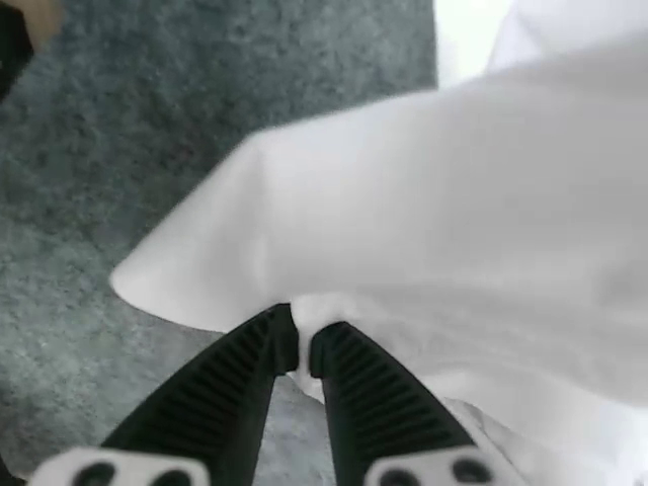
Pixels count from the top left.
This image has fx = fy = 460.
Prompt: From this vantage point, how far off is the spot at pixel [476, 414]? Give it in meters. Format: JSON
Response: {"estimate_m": 0.13}

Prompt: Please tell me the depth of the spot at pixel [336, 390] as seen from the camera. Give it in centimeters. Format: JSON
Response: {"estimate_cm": 10}

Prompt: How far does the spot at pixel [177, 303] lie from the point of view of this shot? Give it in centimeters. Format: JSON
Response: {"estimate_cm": 13}

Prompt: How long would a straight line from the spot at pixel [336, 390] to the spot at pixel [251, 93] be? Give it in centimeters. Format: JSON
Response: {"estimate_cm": 7}

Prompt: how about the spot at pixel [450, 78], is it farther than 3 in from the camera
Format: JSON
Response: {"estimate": true}

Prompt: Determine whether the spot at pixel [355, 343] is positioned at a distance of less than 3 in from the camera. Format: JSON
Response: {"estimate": false}

